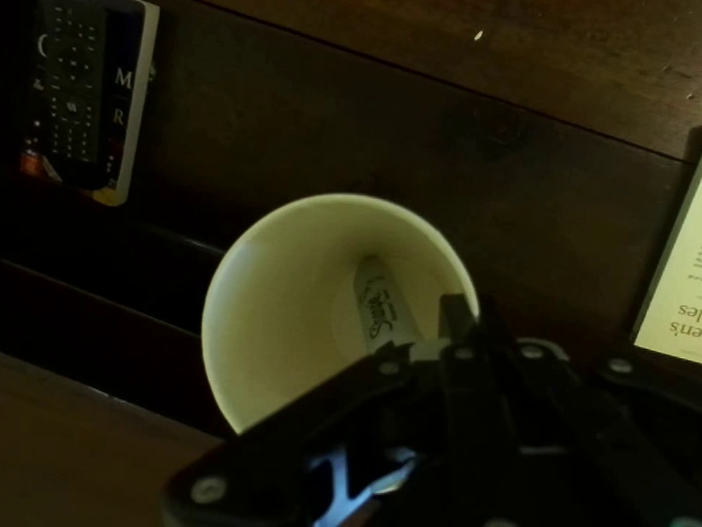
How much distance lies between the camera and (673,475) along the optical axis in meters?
0.077

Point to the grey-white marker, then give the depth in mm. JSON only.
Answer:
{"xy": [382, 303], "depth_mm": 196}

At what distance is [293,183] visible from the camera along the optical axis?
527 millimetres

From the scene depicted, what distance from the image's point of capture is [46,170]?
21.10 inches

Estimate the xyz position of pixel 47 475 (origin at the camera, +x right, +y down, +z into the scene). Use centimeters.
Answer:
(-19.1, 13.4, 34.6)

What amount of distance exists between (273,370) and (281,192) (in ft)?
1.173

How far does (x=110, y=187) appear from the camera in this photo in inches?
21.19

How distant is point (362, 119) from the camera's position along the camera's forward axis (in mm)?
498

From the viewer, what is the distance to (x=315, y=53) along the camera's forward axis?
490mm

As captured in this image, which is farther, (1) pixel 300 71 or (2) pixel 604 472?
(1) pixel 300 71

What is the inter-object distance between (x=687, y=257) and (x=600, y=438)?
442mm

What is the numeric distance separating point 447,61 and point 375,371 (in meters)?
0.413

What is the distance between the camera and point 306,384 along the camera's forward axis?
206 millimetres

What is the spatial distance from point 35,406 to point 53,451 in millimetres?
32

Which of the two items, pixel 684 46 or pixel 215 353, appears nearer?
pixel 215 353

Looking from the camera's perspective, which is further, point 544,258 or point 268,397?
point 544,258

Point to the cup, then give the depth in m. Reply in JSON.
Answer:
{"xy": [276, 314], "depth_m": 0.199}

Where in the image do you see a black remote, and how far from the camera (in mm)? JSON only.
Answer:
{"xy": [74, 88], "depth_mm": 492}

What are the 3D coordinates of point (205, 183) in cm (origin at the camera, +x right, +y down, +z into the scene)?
(-14.6, -8.1, 54.7)

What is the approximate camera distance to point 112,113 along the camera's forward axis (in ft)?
1.678
